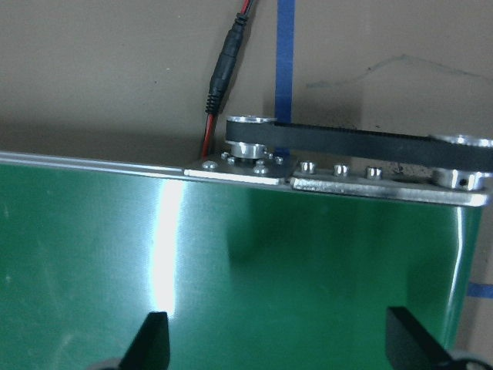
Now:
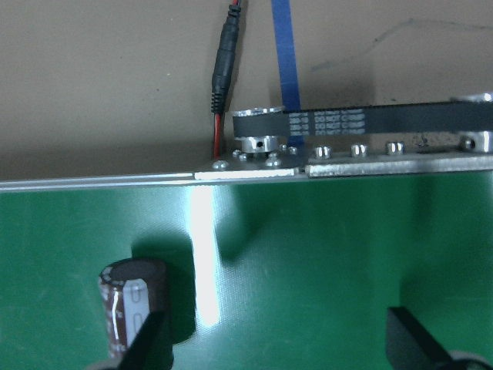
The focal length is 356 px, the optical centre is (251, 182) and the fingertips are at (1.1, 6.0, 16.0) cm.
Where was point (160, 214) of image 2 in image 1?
[144, 204]
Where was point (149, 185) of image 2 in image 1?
[137, 175]
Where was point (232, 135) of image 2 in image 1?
[222, 137]
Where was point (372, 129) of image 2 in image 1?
[355, 153]
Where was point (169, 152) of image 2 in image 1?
[158, 144]
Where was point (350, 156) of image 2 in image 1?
[332, 174]
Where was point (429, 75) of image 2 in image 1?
[412, 109]
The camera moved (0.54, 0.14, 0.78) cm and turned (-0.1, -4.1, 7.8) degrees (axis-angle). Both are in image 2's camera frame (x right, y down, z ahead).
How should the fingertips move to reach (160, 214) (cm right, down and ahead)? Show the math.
In image 1: (144, 204)
Lens distortion: small
Corrected for the turn = (144, 204) rotated by (0.1, 4.1, -7.8) degrees = (175, 215)
Disparity in x = 175 - 160 = 15 px
Pixels from centre = 175 - 251 = -76 px
Depth = (focal length * move right - pixels from centre * move ahead) / disparity = (356 * 0.54 - (-76) * 0.78) / 15 = (192.24 - (-59.28)) / 15 = 251.52 / 15 = 16.8 cm
Right of the camera = (x - centre x) * depth / focal length = (160 - 251) * 16.8 / 356 = -4.3 cm
Down from the camera = (y - centre y) * depth / focal length = (214 - 182) * 16.8 / 356 = 1.5 cm
Offset = (right, down, depth) - fingertips = (-4.3, 1.5, 16.8) - (1.1, 6.0, 16.0) = (-5.4, -4.5, 0.8) cm
Would closing now pinch that exact spot? no
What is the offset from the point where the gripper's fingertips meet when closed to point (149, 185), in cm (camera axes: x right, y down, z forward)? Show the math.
In image 1: (137, 175)
Lens distortion: small
Corrected for the turn = (137, 175) rotated by (0.1, 4.1, -7.8) degrees = (164, 188)
Disparity in x = 164 - 149 = 15 px
Pixels from centre = 164 - 251 = -87 px
Depth = (focal length * move right - pixels from centre * move ahead) / disparity = (356 * 0.54 - (-87) * 0.78) / 15 = (192.24 - (-67.86)) / 15 = 260.1 / 15 = 17.3 cm
Right of the camera = (x - centre x) * depth / focal length = (149 - 251) * 17.3 / 356 = -5.0 cm
Down from the camera = (y - centre y) * depth / focal length = (185 - 182) * 17.3 / 356 = 0.1 cm
Offset = (right, down, depth) - fingertips = (-5.0, 0.1, 17.3) - (1.1, 6.0, 16.0) = (-6.1, -5.9, 1.3) cm
Would closing now pinch that exact spot? no
